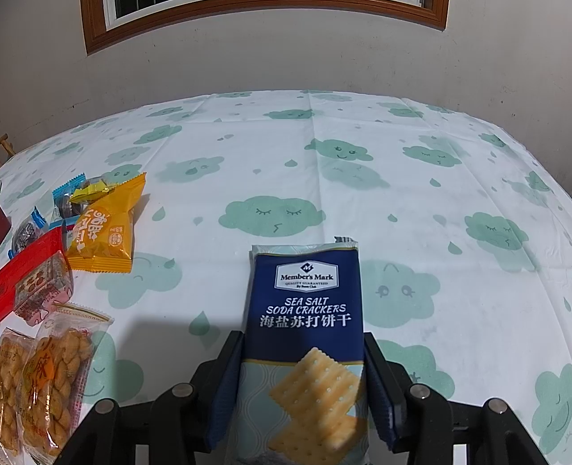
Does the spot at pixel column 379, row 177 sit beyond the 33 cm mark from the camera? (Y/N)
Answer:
N
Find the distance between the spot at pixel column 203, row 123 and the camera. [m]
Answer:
It's roughly 0.336 m from the lens.
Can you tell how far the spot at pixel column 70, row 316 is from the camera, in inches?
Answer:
The camera is 4.7 in from the spot at pixel column 70, row 316.
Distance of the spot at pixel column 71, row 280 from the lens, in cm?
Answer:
15.1 cm or so.
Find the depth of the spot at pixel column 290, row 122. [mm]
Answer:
It's about 321 mm away.
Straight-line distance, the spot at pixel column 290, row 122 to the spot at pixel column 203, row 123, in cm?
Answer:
They're about 11.6 cm apart.
